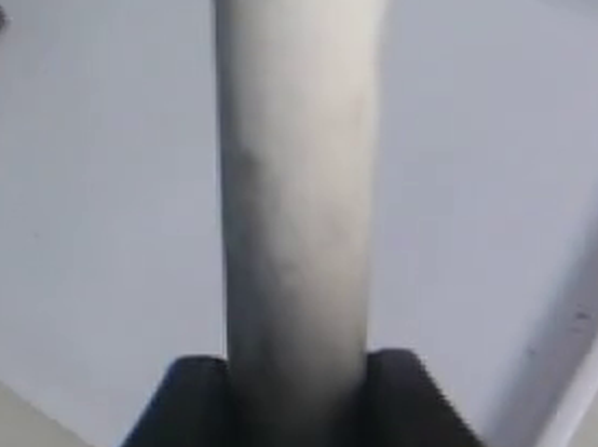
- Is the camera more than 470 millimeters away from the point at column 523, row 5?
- Nope.
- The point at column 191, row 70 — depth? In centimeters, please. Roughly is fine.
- The point at column 191, row 70 sits about 31 centimeters away.
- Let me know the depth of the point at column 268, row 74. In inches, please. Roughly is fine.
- Approximately 3 inches.
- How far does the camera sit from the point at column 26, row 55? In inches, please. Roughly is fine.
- It's 13 inches away.
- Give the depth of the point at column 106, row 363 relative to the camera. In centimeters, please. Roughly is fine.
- Looks like 34 centimeters.
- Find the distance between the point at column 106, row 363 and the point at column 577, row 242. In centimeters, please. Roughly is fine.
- It's about 15 centimeters.
